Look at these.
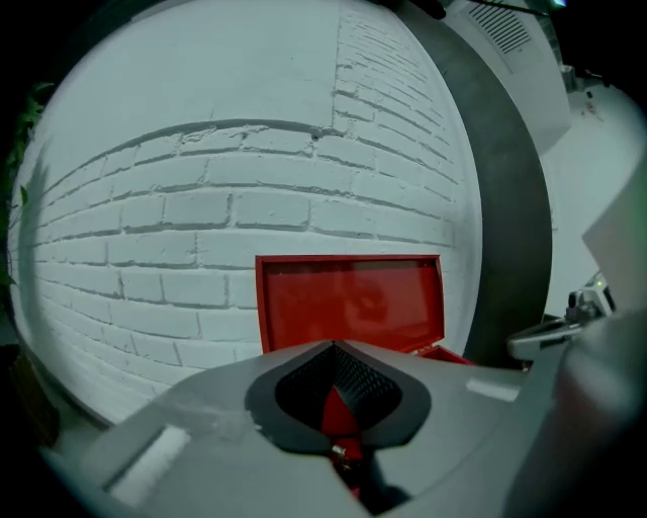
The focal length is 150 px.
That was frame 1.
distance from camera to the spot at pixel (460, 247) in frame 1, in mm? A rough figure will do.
335

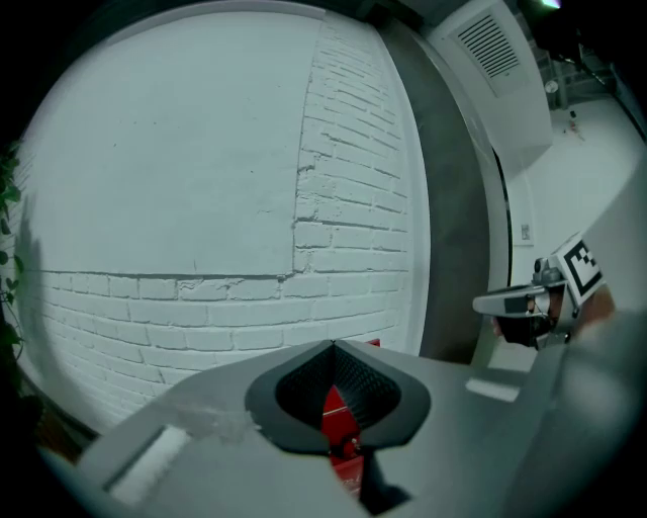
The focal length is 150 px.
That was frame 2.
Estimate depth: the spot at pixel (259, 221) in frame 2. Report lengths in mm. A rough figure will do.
314

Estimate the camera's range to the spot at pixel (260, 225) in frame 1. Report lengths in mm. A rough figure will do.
213

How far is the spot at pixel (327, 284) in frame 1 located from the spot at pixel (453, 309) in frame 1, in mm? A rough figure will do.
381

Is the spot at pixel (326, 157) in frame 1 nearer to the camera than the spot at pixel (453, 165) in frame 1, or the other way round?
spot at pixel (326, 157) in frame 1

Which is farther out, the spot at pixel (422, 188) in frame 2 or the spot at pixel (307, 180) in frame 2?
spot at pixel (422, 188) in frame 2

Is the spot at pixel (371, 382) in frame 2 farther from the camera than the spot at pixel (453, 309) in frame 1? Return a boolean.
false

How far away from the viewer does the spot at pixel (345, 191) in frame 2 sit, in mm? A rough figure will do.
386

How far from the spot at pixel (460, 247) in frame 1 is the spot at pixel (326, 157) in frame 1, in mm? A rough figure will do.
405

